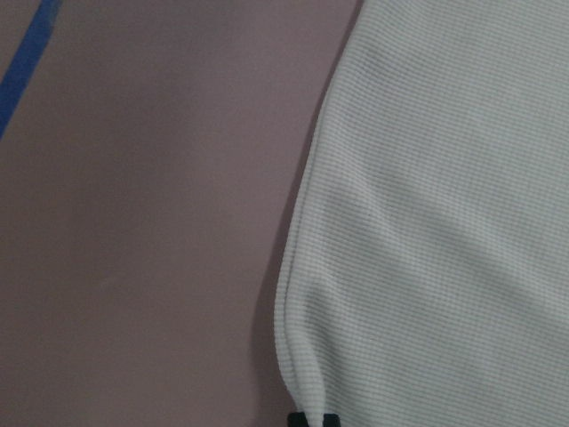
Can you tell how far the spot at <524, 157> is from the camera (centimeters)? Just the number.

17.3

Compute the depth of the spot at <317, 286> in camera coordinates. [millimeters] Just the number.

162

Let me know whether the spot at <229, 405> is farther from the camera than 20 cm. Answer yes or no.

No

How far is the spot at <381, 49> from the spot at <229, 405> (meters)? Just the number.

0.156

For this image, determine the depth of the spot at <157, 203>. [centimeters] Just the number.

16.5

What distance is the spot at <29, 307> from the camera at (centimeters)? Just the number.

16.1

